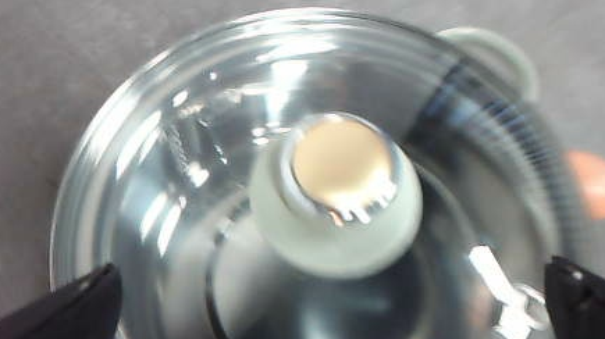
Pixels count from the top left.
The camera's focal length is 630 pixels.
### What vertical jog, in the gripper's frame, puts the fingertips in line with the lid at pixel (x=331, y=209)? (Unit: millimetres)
down by 30 mm

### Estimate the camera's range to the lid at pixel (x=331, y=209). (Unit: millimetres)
roughly 234 mm

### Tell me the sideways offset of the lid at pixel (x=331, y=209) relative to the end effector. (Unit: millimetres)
left by 1 mm

